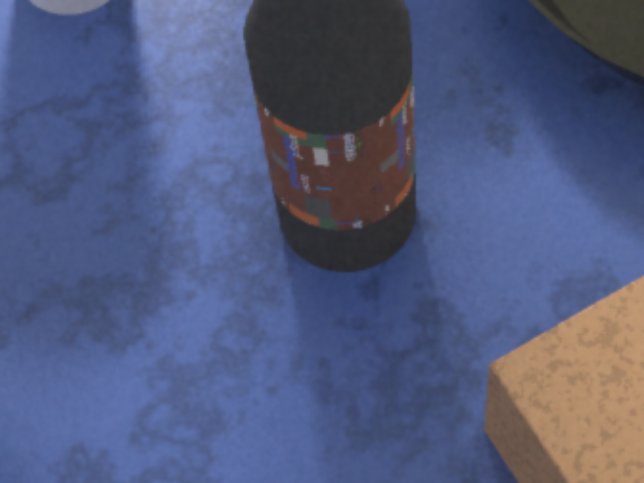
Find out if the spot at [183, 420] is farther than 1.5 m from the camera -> no
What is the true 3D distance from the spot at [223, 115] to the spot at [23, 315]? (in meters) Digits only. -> 0.124
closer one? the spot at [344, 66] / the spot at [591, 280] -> spot at [344, 66]
